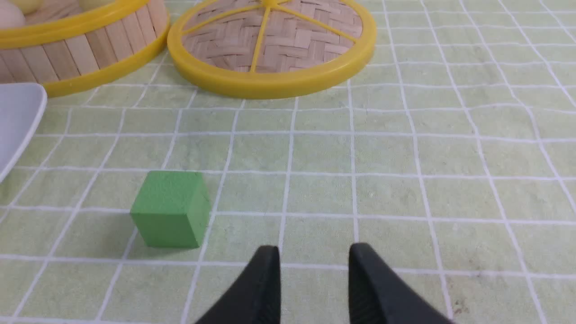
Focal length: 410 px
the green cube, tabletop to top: 3.6 centimetres
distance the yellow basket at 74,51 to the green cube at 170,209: 22.8 centimetres
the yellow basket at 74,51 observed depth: 37.5 centimetres
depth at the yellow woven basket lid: 39.5 centimetres
